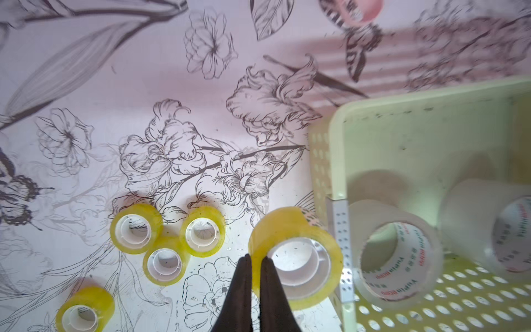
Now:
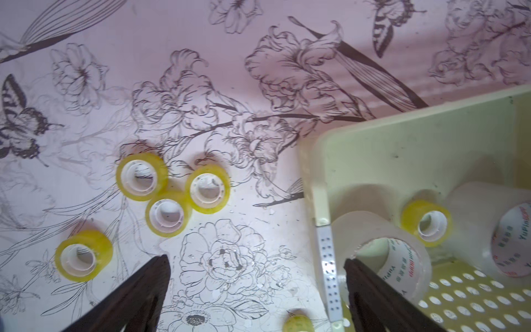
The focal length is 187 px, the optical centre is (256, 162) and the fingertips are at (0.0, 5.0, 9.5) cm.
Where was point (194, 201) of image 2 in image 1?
[190, 246]
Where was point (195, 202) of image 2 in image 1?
[192, 247]
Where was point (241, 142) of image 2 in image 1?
[230, 180]
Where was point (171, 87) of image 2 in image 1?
[157, 137]
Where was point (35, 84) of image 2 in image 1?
[22, 152]
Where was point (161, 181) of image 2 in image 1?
[155, 229]
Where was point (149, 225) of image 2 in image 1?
[148, 276]
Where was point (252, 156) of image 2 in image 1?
[243, 192]
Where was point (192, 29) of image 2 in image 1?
[171, 80]
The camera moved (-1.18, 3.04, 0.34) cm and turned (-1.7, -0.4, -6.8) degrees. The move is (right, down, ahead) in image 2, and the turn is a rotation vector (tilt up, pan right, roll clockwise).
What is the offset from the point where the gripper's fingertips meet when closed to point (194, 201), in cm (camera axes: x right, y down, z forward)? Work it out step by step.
Same point in image 1: (190, 246)
Lens distortion: small, but non-square pixels can throw off triangulation
Depth by eye ≈ 19.4 cm
Right of the camera ≈ -6.5 cm
Down from the camera ≈ 3.8 cm
From the fingertips = (right, down, depth) − fingertips = (-6.5, 3.8, 19.4) − (0.0, 5.0, 9.5) = (-6.5, -1.2, 9.9) cm
Between the fingers? no
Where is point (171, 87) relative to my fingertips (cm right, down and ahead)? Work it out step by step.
Same point in image 1: (157, 137)
Lens distortion: small, but non-square pixels can throw off triangulation
Depth by eye ≈ 19.4 cm
Right of the camera ≈ -8.8 cm
Down from the camera ≈ -7.3 cm
From the fingertips = (right, down, depth) − fingertips = (-8.8, -7.3, 19.4) − (0.0, 5.0, 9.5) = (-8.8, -12.3, 9.9) cm
Between the fingers? no
